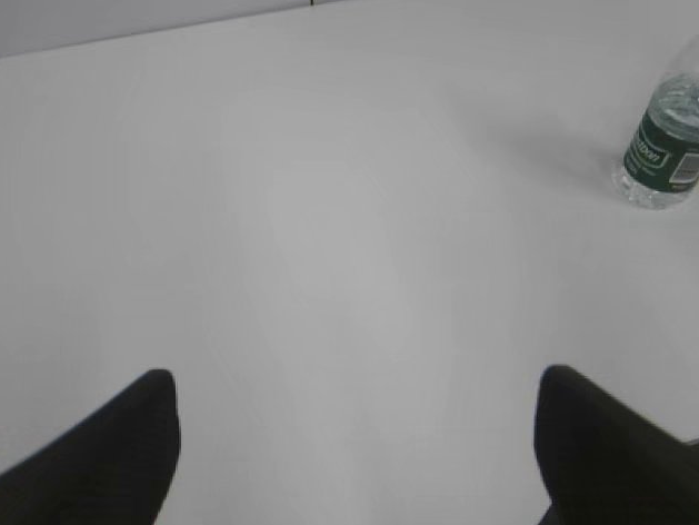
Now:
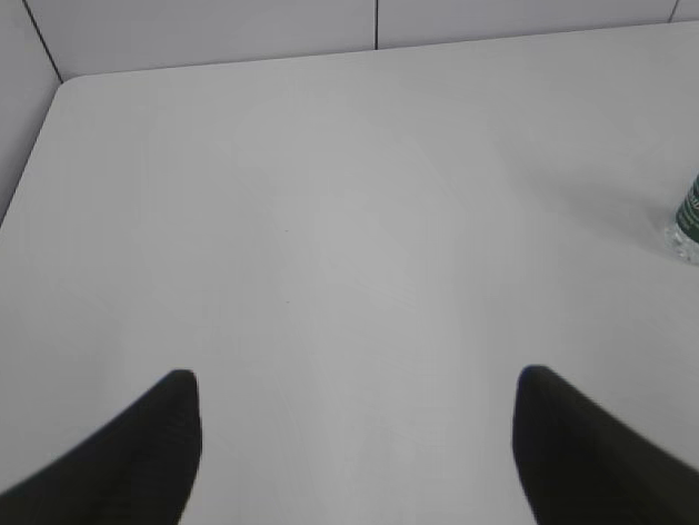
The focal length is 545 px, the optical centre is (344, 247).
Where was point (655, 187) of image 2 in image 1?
[601, 131]
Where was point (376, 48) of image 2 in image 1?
[310, 4]
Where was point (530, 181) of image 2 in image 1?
[479, 136]
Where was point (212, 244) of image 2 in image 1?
[156, 233]
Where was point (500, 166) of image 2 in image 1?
[448, 123]
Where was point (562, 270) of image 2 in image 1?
[517, 226]
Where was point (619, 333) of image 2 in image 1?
[576, 284]
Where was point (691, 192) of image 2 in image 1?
[637, 136]
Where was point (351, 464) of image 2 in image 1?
[324, 447]
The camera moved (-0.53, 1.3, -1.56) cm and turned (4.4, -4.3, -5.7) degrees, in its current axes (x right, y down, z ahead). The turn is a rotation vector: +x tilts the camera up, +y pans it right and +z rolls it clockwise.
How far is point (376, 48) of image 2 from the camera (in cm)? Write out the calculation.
In image 1: (310, 4)
Lens distortion: small
Without the rotation = (310, 4) rotated by (-4.4, 4.3, 5.7) degrees = (373, 53)
Parallax in y = 53 - 48 = 5 px, too small to triangulate
Estimated depth ~ 69.3 cm
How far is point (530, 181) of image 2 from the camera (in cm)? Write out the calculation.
In image 1: (479, 136)
Lens distortion: small
Without the rotation = (479, 136) rotated by (-4.4, 4.3, 5.7) degrees = (530, 193)
Parallax in y = 193 - 181 = 12 px
Pixels from centre = 193 - 247 = -54 px
Depth = (focal length * move down - pixels from centre * move ahead) / parallax = (545 * 1.3 - (-54) * (-1.56)) / 12 = (708.5 - 84.24) / 12 = 624.26 / 12 = 52.0 cm
